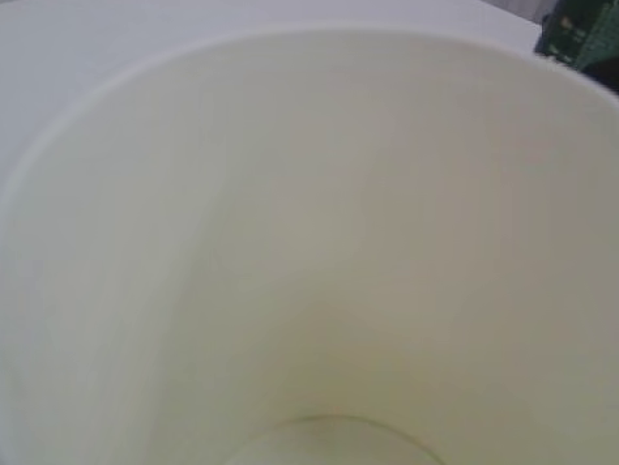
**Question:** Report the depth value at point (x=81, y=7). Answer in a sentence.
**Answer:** Point (x=81, y=7) lies at roughly 47.6 centimetres from the camera.

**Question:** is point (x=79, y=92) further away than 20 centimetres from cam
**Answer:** Yes

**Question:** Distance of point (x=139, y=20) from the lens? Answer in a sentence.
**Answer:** The photo places point (x=139, y=20) at a depth of 48.0 centimetres.

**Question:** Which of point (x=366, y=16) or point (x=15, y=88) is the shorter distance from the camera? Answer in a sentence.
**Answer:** Looking at point (x=366, y=16) and point (x=15, y=88), the camera sits closer to point (x=15, y=88).

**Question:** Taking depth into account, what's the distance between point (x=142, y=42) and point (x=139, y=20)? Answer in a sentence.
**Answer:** The straight-line distance between point (x=142, y=42) and point (x=139, y=20) is 3.7 centimetres.

